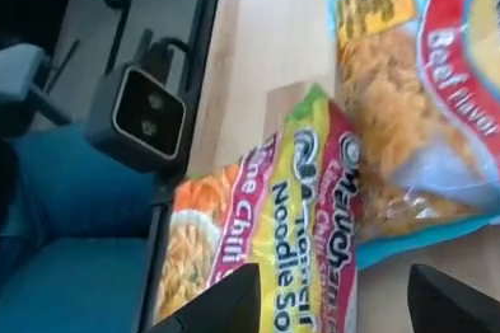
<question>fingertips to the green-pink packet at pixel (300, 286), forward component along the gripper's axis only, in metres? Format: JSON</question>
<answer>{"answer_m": 0.023}</answer>
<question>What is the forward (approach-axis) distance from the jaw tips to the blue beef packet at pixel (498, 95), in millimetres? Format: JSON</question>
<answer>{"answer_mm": 51}</answer>
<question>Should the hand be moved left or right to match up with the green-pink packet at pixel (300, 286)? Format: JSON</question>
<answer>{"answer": "left"}</answer>
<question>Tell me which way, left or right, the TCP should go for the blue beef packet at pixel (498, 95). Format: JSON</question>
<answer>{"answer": "right"}</answer>
